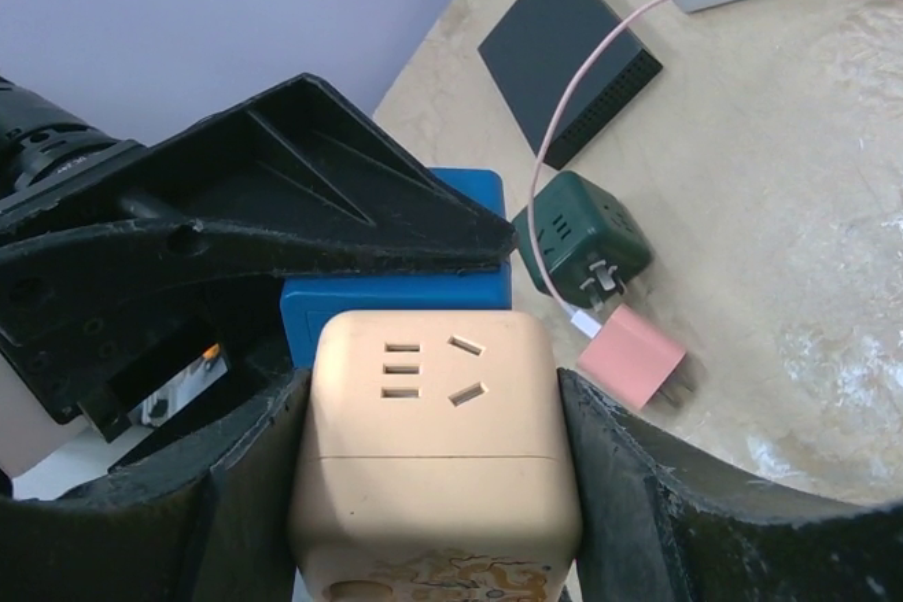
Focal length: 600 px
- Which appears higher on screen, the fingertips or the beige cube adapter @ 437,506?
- The fingertips are higher in the picture.
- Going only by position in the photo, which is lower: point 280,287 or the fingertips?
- In the photo, the fingertips appear lower than point 280,287.
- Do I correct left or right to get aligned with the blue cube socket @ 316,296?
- Left for the blue cube socket @ 316,296.
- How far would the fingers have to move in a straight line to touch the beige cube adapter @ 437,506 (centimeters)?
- My estimate: 4 centimeters.
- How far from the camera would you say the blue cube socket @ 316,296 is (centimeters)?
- Roughly 15 centimeters from the viewpoint.
